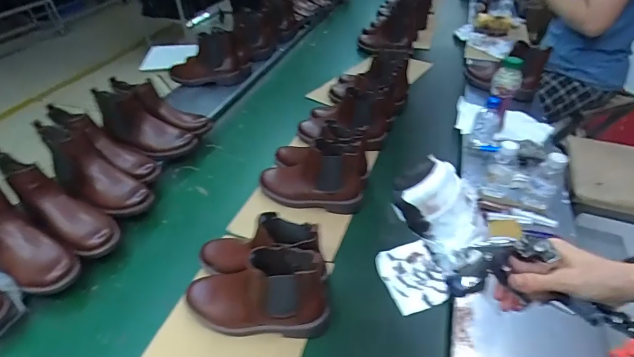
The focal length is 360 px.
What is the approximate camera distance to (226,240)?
72.4cm

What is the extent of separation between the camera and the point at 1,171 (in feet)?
2.362

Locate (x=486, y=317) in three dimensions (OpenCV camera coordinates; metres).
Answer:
(0.309, 0.253, 0.662)

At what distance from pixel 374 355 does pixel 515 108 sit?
2.993 feet

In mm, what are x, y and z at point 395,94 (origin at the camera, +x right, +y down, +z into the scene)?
(237, -255, 1102)

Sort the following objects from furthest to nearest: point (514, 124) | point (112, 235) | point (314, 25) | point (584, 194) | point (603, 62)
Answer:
point (314, 25)
point (603, 62)
point (514, 124)
point (584, 194)
point (112, 235)

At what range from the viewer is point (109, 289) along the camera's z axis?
71.0 cm

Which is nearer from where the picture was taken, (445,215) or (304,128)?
(445,215)

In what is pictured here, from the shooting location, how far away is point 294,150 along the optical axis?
971 mm

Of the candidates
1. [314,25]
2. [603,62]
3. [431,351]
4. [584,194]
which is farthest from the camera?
[314,25]

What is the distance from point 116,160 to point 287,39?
1015mm

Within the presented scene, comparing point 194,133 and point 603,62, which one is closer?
point 194,133

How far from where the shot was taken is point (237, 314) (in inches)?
23.68

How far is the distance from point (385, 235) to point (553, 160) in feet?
1.219

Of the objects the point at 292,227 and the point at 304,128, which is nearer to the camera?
the point at 292,227

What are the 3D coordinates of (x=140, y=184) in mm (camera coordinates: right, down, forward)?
(-407, 15, 837)

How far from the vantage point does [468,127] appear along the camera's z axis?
1.083m

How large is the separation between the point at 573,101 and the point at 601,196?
0.557 metres

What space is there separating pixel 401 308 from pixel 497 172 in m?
0.391

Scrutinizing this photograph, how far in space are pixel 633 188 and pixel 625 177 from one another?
1.41 inches

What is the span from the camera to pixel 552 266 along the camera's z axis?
1.323ft

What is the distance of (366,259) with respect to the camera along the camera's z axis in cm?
73.9

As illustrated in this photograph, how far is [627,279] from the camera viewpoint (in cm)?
37.1
